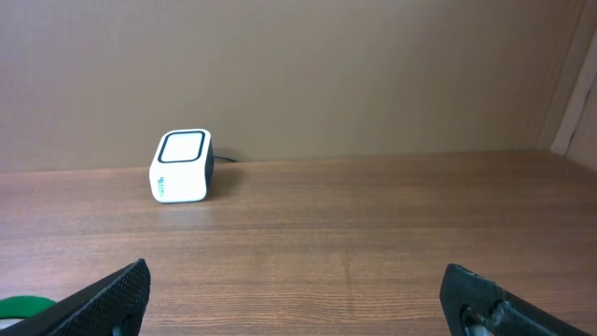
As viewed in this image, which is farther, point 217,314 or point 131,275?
point 217,314

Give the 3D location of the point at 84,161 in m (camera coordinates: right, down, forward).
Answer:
(-0.447, -0.010, 0.635)

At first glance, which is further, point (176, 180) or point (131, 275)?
point (176, 180)

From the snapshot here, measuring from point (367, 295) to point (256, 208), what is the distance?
22.0 cm

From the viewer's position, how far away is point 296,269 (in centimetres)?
35.1

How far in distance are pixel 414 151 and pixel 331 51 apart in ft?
0.88

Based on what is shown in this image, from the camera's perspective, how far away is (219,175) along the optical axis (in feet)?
1.91

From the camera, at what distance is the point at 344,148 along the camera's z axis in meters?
0.63

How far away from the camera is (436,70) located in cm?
56.3

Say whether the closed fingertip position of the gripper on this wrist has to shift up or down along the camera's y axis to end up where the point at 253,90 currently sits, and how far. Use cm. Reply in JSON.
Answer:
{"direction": "up", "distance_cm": 18.1}

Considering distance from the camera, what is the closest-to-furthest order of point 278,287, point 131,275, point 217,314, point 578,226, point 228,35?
point 131,275, point 217,314, point 278,287, point 578,226, point 228,35

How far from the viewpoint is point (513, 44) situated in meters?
0.54

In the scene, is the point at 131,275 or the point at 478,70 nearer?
the point at 131,275

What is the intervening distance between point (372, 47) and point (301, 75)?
13.7 cm

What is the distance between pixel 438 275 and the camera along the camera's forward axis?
0.33 meters

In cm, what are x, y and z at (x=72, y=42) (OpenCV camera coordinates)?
(-39.9, -22.2, 53.4)

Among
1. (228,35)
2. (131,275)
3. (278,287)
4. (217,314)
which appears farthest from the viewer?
(228,35)

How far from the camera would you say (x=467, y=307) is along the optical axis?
0.08 meters

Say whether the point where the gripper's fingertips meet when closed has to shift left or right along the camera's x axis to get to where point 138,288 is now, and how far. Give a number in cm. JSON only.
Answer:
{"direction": "left", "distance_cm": 4.6}

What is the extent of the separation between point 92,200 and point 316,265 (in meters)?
0.41

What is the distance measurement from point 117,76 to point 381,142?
52.9cm

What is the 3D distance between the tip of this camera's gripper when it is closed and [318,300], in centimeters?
24.0

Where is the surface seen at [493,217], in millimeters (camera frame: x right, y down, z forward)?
(281, 71, 426)

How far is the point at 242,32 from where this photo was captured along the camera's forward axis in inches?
20.95

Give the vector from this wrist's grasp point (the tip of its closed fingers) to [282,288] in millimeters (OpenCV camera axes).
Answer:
(-15, 97, 232)

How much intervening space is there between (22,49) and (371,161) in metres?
0.68

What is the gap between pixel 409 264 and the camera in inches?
13.79
